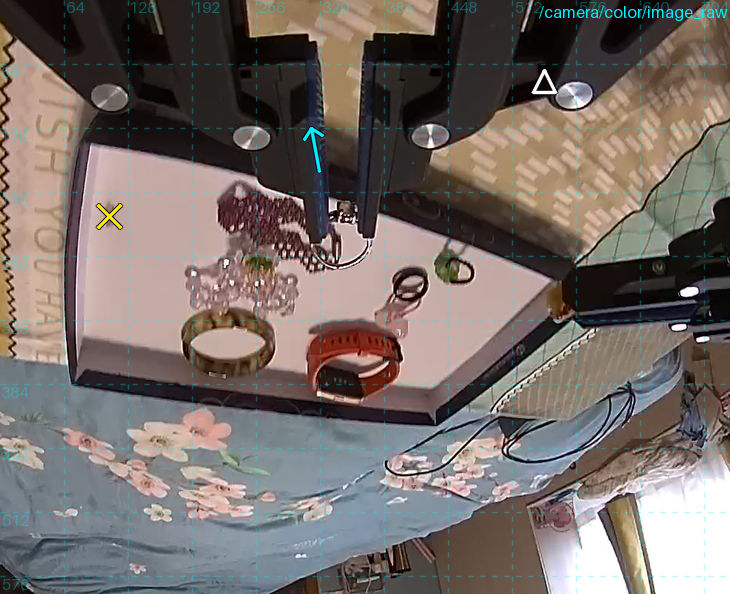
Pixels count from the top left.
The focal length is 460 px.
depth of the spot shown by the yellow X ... 20.6 centimetres
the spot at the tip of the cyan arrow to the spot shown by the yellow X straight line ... 17.1 centimetres
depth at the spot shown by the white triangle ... 7.2 centimetres
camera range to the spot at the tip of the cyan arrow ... 8.2 centimetres
